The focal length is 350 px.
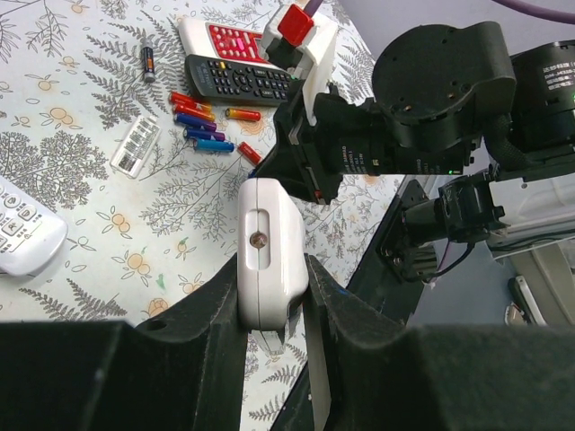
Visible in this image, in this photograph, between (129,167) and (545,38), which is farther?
(545,38)

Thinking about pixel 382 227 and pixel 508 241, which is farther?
pixel 508 241

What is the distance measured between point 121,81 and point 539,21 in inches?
24.73

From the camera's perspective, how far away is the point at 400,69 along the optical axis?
0.20 metres

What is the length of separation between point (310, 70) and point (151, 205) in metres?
0.17

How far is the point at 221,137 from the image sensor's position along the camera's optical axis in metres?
0.36

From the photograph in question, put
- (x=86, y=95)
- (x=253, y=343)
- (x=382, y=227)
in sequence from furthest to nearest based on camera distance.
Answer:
(x=382, y=227), (x=253, y=343), (x=86, y=95)

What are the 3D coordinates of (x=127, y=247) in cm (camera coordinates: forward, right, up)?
(28.4, -12.4, -2.3)

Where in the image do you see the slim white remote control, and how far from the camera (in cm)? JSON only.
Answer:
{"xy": [268, 256], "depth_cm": 10.2}

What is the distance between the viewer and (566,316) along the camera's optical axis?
0.78m

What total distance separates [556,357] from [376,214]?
19.97 inches

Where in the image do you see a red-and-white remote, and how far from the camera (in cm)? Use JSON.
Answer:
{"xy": [229, 40], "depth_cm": 39.7}

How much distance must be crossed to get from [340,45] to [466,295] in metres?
0.50

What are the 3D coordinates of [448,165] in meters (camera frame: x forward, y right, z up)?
(0.256, 0.123, 0.039)

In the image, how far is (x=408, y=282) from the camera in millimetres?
526

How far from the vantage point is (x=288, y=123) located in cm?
27.0

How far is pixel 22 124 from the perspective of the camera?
0.26 m

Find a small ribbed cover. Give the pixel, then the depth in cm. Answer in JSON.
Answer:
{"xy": [137, 148], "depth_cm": 30.6}

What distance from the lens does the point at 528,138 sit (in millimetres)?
229

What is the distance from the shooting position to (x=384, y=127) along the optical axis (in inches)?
10.42
